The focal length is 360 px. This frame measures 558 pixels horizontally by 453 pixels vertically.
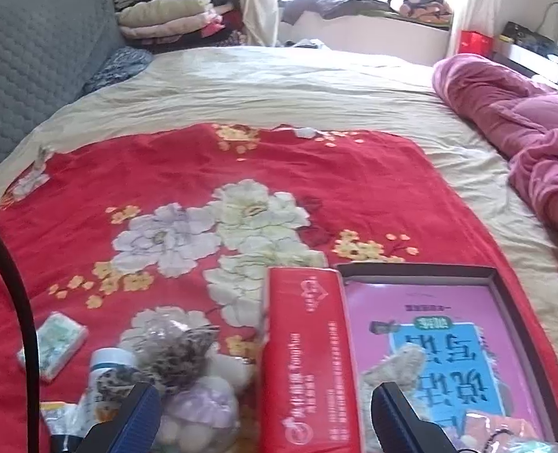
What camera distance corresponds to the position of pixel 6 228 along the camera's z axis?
51.3cm

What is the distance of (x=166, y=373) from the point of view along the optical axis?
0.805 feet

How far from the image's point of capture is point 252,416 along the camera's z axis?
28.9 centimetres

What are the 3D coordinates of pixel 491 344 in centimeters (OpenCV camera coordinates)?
(25.1, 12.6, 34.9)

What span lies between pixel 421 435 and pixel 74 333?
368mm

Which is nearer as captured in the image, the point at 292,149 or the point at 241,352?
the point at 241,352

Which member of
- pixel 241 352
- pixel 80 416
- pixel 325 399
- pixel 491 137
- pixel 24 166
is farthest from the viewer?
pixel 491 137

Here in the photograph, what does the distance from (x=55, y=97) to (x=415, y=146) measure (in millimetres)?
1189

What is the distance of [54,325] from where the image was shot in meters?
0.335

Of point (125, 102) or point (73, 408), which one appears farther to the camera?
point (125, 102)

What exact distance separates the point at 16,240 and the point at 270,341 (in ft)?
1.619

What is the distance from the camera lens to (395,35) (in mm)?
2618

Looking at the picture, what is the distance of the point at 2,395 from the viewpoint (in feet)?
0.891

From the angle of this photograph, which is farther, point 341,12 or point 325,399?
point 341,12

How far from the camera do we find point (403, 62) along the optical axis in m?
1.606

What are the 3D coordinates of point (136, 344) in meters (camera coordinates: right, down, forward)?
(-0.152, 0.121, 0.343)

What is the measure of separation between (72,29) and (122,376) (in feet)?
4.963

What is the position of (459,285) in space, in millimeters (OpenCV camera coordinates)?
(234, 67, 417)

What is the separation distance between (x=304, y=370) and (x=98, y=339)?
0.243 metres

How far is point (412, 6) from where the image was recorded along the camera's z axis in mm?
2436

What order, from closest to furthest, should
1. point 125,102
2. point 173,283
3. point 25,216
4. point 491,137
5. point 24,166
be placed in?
point 173,283 → point 25,216 → point 24,166 → point 491,137 → point 125,102

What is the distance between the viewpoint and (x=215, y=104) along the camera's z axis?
949 millimetres

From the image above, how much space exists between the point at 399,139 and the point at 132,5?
5.721 ft
